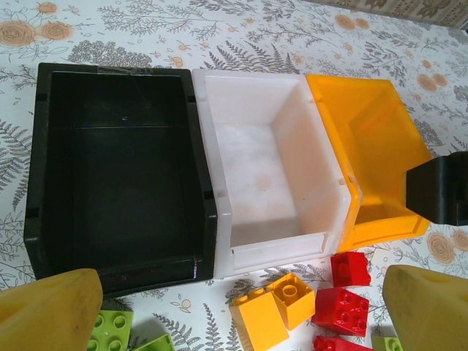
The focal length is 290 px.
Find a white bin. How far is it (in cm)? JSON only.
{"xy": [283, 197], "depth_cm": 31.8}
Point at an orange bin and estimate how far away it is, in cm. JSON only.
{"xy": [377, 142], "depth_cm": 36.2}
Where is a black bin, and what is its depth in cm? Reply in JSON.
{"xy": [121, 206], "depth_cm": 26.5}
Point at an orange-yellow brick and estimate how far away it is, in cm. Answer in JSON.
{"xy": [295, 297], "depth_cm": 25.4}
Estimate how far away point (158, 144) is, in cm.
30.2
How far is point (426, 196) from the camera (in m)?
0.255
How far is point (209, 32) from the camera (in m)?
0.403
